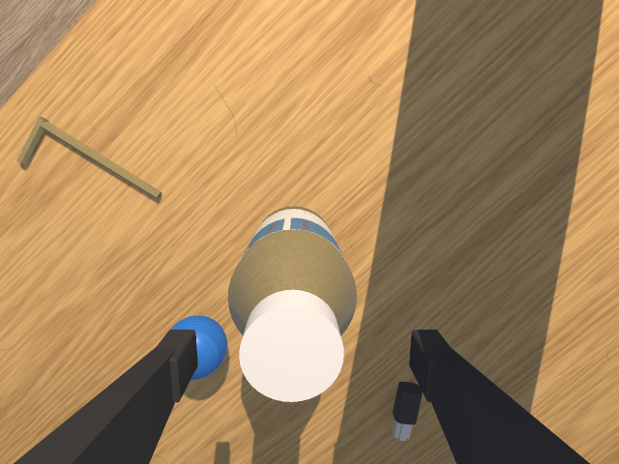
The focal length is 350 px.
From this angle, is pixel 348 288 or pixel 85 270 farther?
pixel 85 270

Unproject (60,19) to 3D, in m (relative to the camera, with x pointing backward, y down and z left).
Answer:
(-0.986, -0.600, 0.704)

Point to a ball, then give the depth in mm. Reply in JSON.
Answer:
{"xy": [206, 343], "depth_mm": 211}

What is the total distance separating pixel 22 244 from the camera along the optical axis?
22.9cm

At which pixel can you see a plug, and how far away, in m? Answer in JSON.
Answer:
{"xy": [405, 409], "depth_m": 0.248}

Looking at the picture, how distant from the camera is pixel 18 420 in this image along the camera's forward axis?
0.25 metres

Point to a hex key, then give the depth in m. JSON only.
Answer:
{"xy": [82, 148], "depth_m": 0.214}

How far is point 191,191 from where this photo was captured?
22.7 cm

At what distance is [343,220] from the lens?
23.4cm

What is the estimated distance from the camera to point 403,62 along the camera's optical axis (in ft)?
0.71

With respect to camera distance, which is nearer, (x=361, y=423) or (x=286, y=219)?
(x=286, y=219)

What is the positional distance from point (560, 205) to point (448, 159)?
3.39 inches

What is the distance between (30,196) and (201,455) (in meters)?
0.22

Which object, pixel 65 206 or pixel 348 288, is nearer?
pixel 348 288

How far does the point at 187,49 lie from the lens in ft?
0.69

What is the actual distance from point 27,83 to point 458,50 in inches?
10.38

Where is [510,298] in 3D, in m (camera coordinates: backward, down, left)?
(-0.250, 0.047, -0.144)

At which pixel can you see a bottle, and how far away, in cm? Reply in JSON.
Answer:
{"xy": [292, 318], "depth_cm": 9.8}

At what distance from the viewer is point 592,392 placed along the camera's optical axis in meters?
0.27

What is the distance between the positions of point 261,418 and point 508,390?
0.19 metres

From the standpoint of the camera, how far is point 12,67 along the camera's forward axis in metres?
1.00
